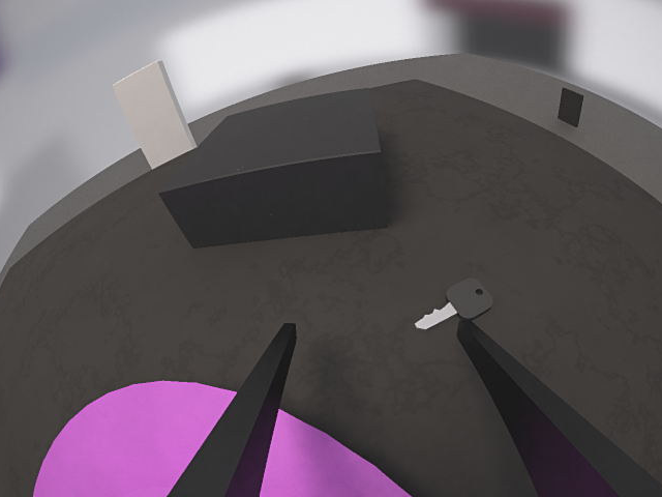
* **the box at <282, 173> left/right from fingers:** Left by 47 millimeters.
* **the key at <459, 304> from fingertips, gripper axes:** Right by 41 millimeters, then up by 1 millimeter, then forward by 21 millimeters.
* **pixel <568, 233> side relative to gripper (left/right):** Right.
